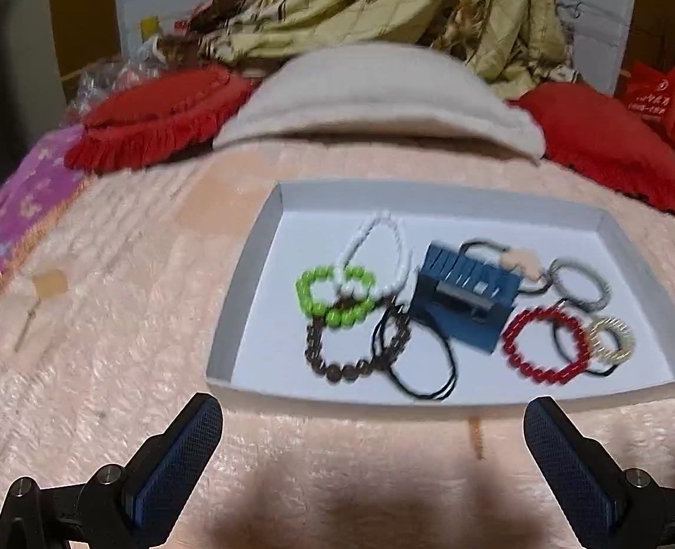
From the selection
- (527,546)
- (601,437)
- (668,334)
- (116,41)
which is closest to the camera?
(527,546)

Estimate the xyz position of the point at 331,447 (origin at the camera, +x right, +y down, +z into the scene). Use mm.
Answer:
(-5, 91, 179)

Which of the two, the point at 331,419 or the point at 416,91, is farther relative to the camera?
the point at 416,91

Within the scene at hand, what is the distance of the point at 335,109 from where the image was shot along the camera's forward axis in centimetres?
42.5

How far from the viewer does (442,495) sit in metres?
0.154

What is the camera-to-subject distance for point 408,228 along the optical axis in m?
0.315

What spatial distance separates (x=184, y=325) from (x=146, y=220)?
17.1cm

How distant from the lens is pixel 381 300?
0.244 meters

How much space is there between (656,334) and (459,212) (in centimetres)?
21.4

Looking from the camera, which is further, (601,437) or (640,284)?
(640,284)

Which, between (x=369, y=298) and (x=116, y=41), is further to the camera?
(x=116, y=41)

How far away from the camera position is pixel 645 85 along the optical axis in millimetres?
790

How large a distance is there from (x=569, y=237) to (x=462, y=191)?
122mm

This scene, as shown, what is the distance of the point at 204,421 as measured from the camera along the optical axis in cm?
9.7

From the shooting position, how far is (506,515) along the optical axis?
0.462ft

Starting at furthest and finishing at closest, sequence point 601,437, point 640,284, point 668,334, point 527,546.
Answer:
point 640,284 → point 668,334 → point 601,437 → point 527,546

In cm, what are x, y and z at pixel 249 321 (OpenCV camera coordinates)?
(-6.1, 3.1, 24.5)

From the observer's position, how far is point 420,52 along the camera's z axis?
46.3 centimetres

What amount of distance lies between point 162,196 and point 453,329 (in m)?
0.346

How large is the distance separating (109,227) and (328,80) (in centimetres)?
32.2

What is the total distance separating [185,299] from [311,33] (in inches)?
32.91

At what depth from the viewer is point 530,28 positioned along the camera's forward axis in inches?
29.52

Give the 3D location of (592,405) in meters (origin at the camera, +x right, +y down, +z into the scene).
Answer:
(0.152, 0.076, 0.169)
